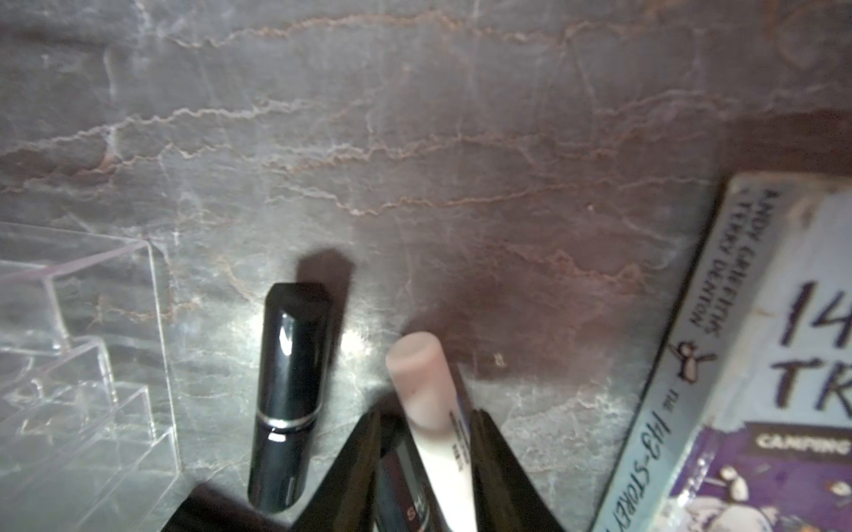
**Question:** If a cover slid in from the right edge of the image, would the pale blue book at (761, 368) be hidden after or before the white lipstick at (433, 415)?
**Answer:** before

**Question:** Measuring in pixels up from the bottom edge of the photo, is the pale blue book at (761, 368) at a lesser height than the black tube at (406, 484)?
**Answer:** no

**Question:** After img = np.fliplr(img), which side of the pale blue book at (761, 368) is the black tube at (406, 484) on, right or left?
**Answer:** right

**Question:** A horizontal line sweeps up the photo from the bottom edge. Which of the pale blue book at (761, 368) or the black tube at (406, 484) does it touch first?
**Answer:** the black tube

